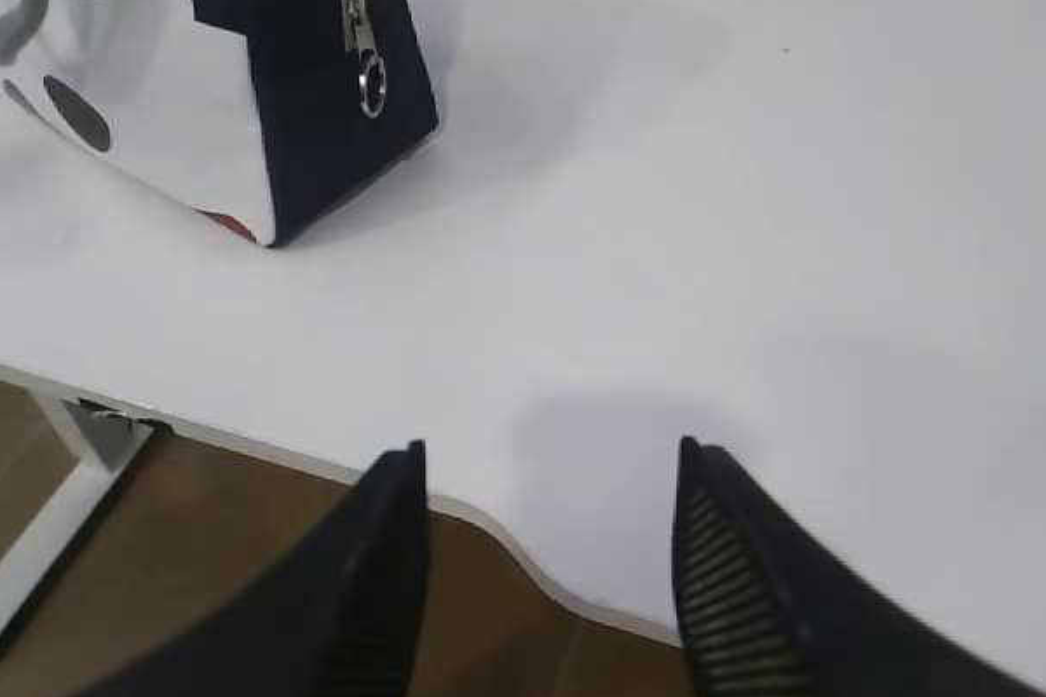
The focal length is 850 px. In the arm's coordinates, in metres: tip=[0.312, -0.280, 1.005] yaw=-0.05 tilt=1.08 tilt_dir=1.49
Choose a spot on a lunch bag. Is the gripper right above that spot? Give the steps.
Lunch bag: at (258, 94)
Spot straight below the gripper: below the image
Offset right in the image ≈ -0.115 m
Offset up in the image ≈ 0.262 m
Image right, in the arm's axes = (cos(yaw), sin(yaw)) = (cos(-0.05), sin(-0.05)) = (0.999, -0.050)
Image up, in the arm's axes = (-sin(yaw), cos(yaw)) = (0.050, 0.999)
Move = offset right · image right + offset up · image up = -0.115 · (0.999, -0.050) + 0.262 · (0.050, 0.999) = (-0.102, 0.267) m
New position = tip + move = (0.312, -0.280) + (-0.102, 0.267) = (0.210, -0.013) m
Distance to move = √((-0.102)² + 0.267²) = 0.286 m
Lined up (within 0.02 m)? 0.286 ≥ 0.02, so no
